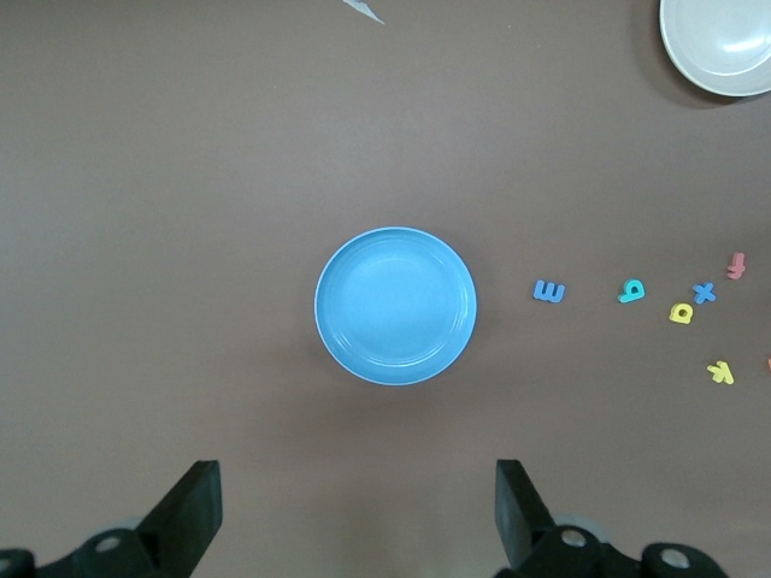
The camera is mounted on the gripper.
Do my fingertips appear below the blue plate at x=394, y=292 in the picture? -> yes
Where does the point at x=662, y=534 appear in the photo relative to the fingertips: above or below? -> below
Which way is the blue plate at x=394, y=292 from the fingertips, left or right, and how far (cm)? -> right by 1.6
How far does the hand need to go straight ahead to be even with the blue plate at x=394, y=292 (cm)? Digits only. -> 42.4
